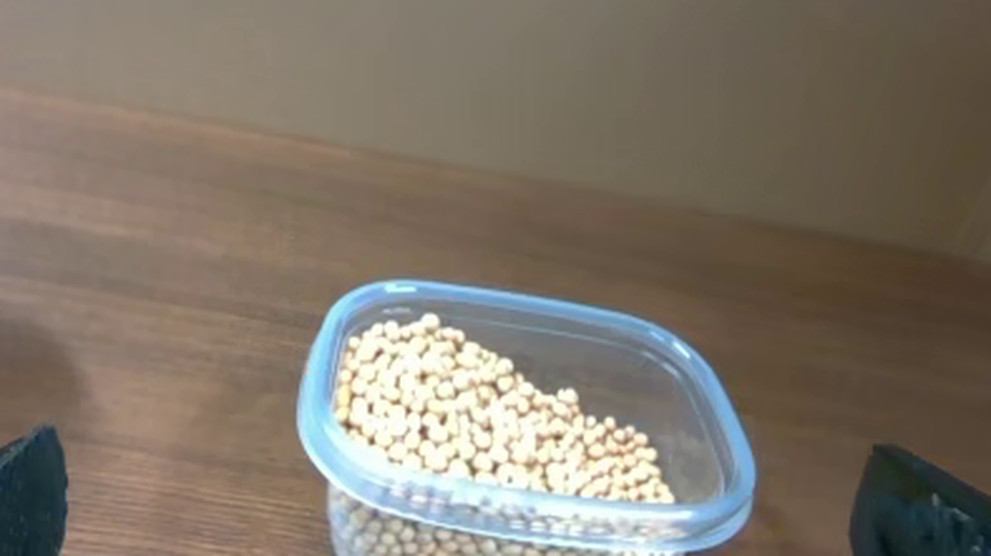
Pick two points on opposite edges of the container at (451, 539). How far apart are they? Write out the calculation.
Physical span: about 15.2 cm
Opposite edges: (301, 424), (754, 485)
Span in pixels = sqrt((754 - 301)^2 + (485 - 424)^2) = 457 px
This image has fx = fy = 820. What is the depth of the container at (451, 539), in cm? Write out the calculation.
Distance = focal length * physical span / span in pixels = 820 * 15.2 / 457 = 27.3 cm
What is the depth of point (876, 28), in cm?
60.2
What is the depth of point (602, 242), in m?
0.575
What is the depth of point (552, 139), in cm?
63.5
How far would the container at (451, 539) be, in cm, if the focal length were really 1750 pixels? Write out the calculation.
Distance = focal length * physical span / span in pixels = 1750 * 15.2 / 457 = 58.2 cm
